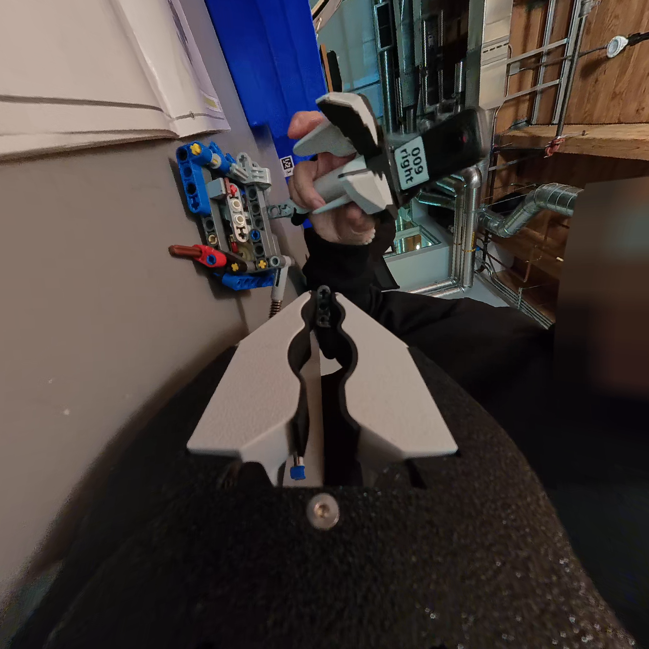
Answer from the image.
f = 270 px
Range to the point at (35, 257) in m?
0.067 meters
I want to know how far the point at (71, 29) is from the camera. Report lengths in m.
0.080 meters
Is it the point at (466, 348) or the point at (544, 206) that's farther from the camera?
the point at (544, 206)
